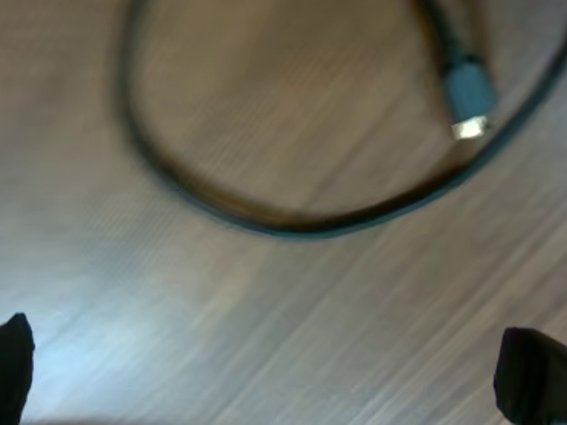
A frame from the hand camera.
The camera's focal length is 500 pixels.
the small connector at (471, 100) ahead of fingertips along the gripper's pointing direction: 10.1 cm
side offset from the jaws to the small connector at (471, 100): Right 7.1 cm
Image up/down needed from the tool axis for the small connector at (471, 100): Up
